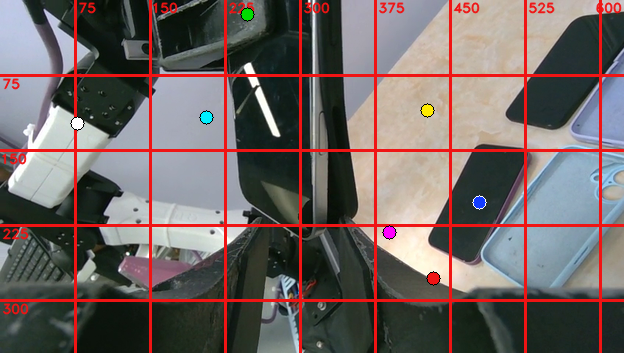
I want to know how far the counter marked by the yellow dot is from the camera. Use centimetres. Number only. 52.8
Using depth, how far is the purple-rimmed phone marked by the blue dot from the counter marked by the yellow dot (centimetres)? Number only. 21.1
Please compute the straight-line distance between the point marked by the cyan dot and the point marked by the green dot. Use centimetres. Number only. 59.7
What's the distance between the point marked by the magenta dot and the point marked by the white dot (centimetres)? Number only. 39.7
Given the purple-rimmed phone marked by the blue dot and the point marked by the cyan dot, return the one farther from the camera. point marked by the cyan dot
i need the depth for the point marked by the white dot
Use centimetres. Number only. 29.3
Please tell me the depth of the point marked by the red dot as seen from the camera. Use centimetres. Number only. 38.0
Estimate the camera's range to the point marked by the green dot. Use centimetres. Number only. 12.7
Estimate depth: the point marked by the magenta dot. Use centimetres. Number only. 46.8
